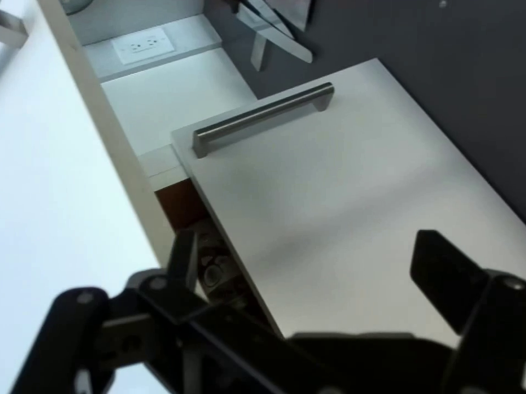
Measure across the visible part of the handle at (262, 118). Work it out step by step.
Physical size ≈ 17.7 cm
Opposite edges: (192, 146), (334, 91)
Size in the image = √((334 − 192)² + (146 − 91)²) = 152 px
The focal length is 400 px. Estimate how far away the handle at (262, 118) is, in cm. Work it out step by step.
Depth = focal length × physical size ÷ size in the image = 400 × 17.7 ÷ 152 = 46.6 cm
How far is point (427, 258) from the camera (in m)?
0.148
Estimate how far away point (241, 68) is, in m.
0.915
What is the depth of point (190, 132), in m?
0.449
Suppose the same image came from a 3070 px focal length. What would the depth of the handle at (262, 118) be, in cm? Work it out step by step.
Depth = focal length × physical size ÷ size in the image = 3070 × 17.7 ÷ 152 = 357.5 cm
